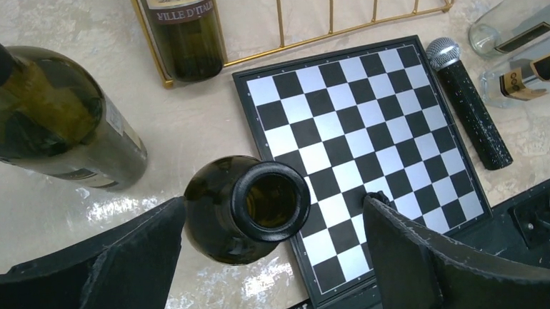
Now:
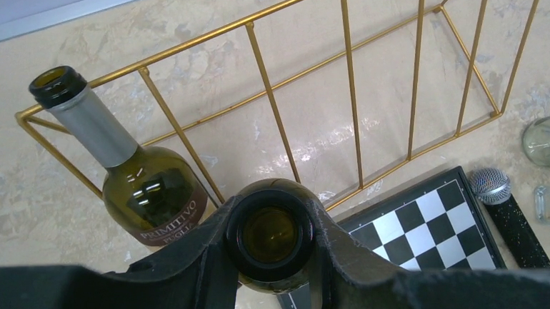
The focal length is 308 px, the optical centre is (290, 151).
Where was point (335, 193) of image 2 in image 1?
[306, 39]
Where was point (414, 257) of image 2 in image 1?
[376, 99]
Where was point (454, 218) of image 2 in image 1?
[411, 75]
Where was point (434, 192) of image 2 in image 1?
[394, 50]
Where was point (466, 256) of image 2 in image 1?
[421, 109]
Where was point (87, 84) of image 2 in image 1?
out of view
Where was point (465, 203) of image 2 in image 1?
[421, 66]
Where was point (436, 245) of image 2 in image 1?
[395, 93]
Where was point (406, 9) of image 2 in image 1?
out of view
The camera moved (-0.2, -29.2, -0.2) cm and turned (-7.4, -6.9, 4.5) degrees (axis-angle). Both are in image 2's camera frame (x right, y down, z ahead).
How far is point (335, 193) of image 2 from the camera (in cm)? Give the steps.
Match in image 1: (306, 39)
Lens distortion: small
With the camera's turn undone = (306, 39) rotated by (7.4, 6.9, -4.5) degrees = (335, -13)
Shift in y = -13 - 193 = -206 px
Pixels from centre = -13 - 151 = -164 px
Depth = (focal length * move down - pixels from centre * move ahead) / shift = (308 * (-29.2) - (-164) * (-0.2)) / (-206) = (-8993.6 - 32.8) / (-206) = -9026.4 / (-206) = 43.8 cm
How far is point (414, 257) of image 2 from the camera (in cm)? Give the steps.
Match in image 1: (376, 99)
Lens distortion: small
With the camera's turn undone = (376, 99) rotated by (7.4, 6.9, -4.5) degrees = (415, 45)
Shift in y = 45 - 257 = -212 px
Pixels from centre = 45 - 151 = -106 px
Depth = (focal length * move down - pixels from centre * move ahead) / shift = (308 * (-29.2) - (-106) * (-0.2)) / (-212) = (-8993.6 - 21.2) / (-212) = -9014.8 / (-212) = 42.5 cm
